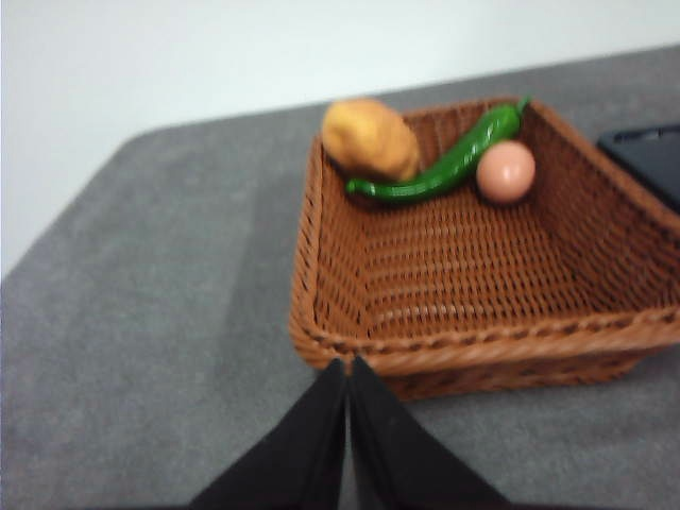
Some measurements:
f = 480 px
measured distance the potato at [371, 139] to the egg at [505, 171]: 0.100 metres
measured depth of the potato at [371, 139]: 0.354 metres
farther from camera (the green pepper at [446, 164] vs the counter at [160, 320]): the green pepper
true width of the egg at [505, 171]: 0.041 metres
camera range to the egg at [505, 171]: 0.351 metres
